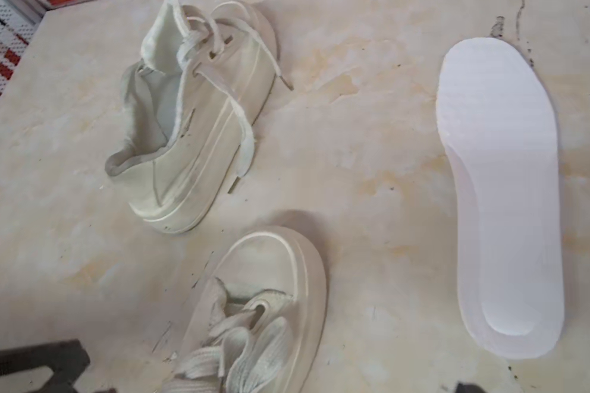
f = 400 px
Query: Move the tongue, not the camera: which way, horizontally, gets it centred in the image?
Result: right
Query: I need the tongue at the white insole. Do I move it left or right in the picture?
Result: right
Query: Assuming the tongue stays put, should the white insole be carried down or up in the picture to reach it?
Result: up
